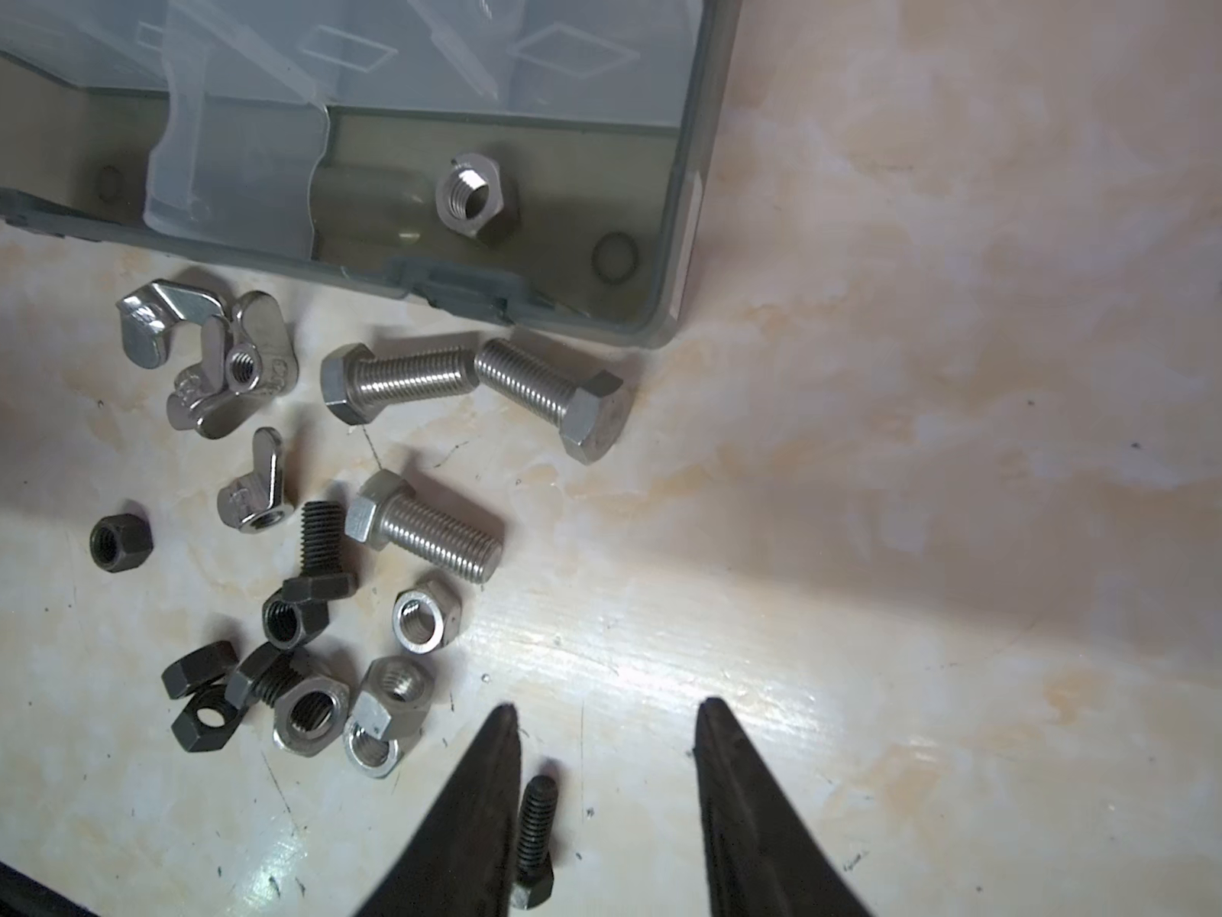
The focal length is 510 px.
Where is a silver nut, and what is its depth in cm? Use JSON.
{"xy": [395, 695], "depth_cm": 18.8}
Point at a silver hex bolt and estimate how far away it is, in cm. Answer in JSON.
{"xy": [583, 409], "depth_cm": 14.9}
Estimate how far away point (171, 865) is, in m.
0.232
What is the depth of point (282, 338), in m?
0.201
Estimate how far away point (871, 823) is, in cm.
15.3
